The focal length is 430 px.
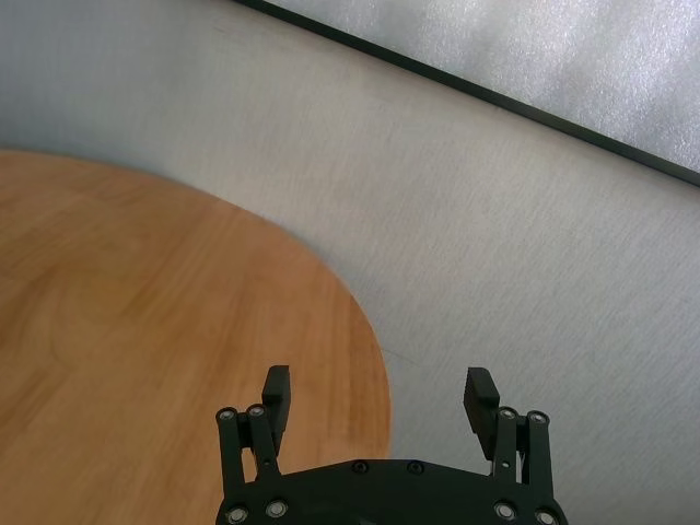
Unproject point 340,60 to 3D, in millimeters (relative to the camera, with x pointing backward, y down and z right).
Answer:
(-488, -232, -11)

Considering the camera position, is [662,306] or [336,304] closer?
[336,304]

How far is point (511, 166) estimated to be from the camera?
1.591 ft

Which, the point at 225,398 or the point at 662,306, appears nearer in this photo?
the point at 225,398

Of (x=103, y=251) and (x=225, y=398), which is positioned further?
(x=103, y=251)

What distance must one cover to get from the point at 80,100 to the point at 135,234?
0.283 metres

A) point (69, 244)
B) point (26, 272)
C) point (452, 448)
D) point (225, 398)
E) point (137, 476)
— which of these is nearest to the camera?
point (137, 476)

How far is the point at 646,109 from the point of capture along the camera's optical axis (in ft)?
1.350

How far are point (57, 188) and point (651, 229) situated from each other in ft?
2.177

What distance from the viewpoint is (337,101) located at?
0.506 metres

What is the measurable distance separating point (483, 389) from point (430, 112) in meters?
0.398

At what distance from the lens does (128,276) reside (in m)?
0.395

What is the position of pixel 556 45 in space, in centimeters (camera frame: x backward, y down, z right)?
(-41.1, -21.1, 19.8)

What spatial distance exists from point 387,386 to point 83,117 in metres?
0.563

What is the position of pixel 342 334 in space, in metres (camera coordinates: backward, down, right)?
(-0.426, 0.068, -0.007)

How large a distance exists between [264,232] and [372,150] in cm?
17.1

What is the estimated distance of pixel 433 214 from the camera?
0.531m

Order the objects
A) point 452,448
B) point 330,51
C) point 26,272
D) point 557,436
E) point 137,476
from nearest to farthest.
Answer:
1. point 137,476
2. point 26,272
3. point 330,51
4. point 557,436
5. point 452,448

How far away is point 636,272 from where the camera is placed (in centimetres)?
49.5

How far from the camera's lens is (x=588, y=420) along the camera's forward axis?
23.01 inches

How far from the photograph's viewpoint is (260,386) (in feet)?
1.098

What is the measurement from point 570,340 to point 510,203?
0.198 m

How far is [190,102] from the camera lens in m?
0.555
